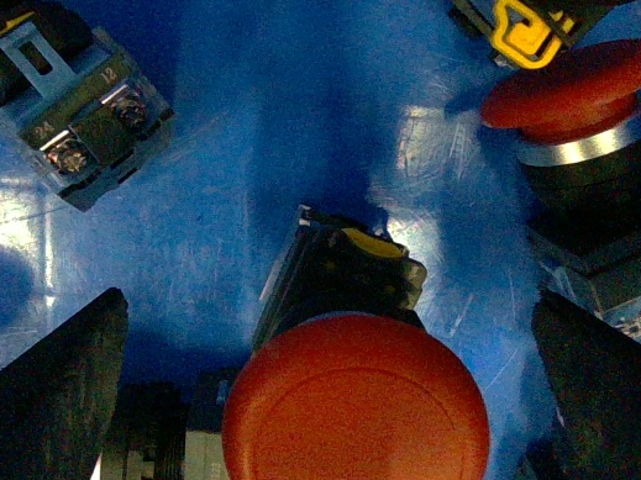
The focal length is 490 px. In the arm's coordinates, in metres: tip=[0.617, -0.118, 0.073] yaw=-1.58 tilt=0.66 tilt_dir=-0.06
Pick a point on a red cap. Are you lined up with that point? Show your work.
Red cap: at (356, 404)
Spot straight below the gripper: (322, 298)
Gap right in the image ~ -0.001 m
Gap up in the image ~ -0.011 m
Image right, in the arm's axes = (cos(yaw), sin(yaw)) = (cos(-1.58), sin(-1.58)) = (-0.009, -1.000)
Image up, in the arm's axes = (-sin(yaw), cos(yaw)) = (1.000, -0.009)
Move = gap right * image right + gap up * image up = -0.001 * (-0.009, -1.000) + (-0.011) * (1.000, -0.009) = (-0.011, 0.001) m
Target = tip + move = (0.617, -0.118) + (-0.011, 0.001) = (0.606, -0.117) m
Distance to move = sqrt((-0.011)**2 + 0.001**2) = 0.011 m
Lined up (within 0.02 m)? 0.011 < 0.02, so yes
